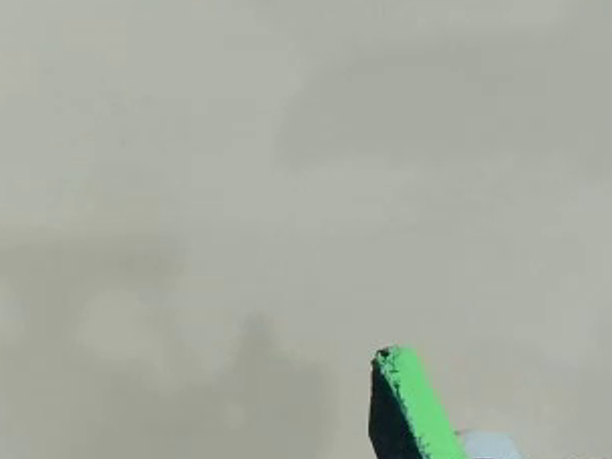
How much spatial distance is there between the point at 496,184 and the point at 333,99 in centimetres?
7.0

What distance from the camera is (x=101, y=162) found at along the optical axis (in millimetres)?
247

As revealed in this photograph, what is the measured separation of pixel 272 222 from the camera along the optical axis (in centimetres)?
25.8

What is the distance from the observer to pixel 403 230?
0.873ft

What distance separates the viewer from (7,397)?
245 millimetres

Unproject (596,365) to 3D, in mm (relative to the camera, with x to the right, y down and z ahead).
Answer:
(121, 56, 283)

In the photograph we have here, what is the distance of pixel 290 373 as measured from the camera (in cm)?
26.2

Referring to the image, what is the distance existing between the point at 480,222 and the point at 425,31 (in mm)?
74

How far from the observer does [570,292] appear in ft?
0.916

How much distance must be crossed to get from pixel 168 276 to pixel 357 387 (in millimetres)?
81

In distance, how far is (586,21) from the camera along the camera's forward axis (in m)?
0.276

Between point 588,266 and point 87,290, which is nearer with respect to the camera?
point 87,290

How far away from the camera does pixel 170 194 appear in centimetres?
25.2

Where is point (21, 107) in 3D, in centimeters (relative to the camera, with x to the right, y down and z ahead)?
(-10.0, -4.3, 24.2)

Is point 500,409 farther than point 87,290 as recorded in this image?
Yes

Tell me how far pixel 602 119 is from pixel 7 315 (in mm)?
242

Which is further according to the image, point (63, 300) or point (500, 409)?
point (500, 409)

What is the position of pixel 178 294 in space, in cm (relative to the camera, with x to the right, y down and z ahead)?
(-4.5, 2.3, 25.4)

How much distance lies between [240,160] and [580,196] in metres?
0.135

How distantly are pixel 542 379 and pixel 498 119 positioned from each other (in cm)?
10.3

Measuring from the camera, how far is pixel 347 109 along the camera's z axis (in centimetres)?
26.1
